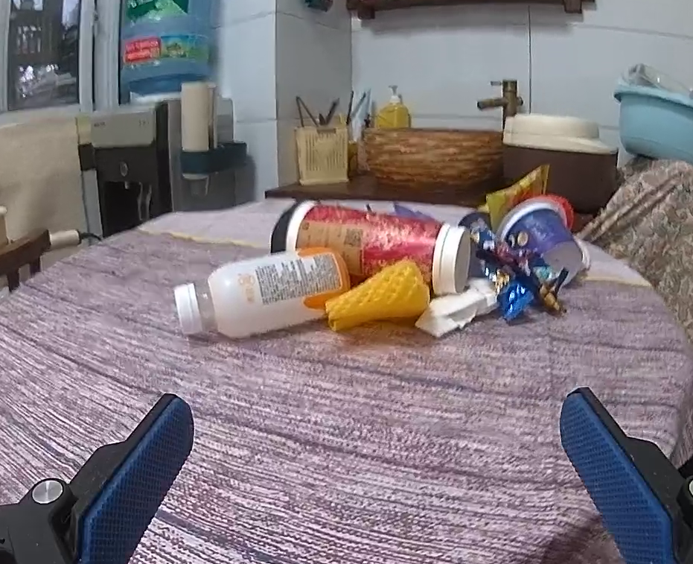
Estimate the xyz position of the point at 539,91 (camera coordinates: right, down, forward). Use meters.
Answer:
(0.548, -0.546, 1.150)

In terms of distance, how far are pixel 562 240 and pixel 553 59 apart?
97.7 centimetres

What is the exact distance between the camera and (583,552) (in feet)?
0.624

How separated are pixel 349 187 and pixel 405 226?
74.1 centimetres

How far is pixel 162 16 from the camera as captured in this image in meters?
0.974

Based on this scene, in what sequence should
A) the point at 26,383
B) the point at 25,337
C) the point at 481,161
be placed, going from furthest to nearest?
the point at 481,161, the point at 25,337, the point at 26,383

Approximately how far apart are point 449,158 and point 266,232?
18.85 inches

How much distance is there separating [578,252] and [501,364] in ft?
0.618

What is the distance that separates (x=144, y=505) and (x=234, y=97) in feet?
4.194

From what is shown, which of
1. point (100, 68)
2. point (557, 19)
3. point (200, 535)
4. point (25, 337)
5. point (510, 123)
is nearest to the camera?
point (200, 535)

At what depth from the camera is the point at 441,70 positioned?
127.5 centimetres

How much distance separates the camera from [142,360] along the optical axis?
33.7cm

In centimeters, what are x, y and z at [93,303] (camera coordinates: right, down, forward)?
(-27.2, 2.5, 43.8)

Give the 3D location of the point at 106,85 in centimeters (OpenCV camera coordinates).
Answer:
(-75.4, -59.4, 118.1)

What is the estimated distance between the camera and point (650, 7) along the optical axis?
896mm

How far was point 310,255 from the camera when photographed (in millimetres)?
377

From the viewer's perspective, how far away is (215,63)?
47.03 inches

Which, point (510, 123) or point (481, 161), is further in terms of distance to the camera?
point (481, 161)

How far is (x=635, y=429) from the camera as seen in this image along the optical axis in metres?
0.231

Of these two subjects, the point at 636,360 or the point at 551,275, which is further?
the point at 551,275

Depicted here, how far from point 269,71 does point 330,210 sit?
2.832 feet

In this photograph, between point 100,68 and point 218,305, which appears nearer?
point 218,305

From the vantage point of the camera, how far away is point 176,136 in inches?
40.83
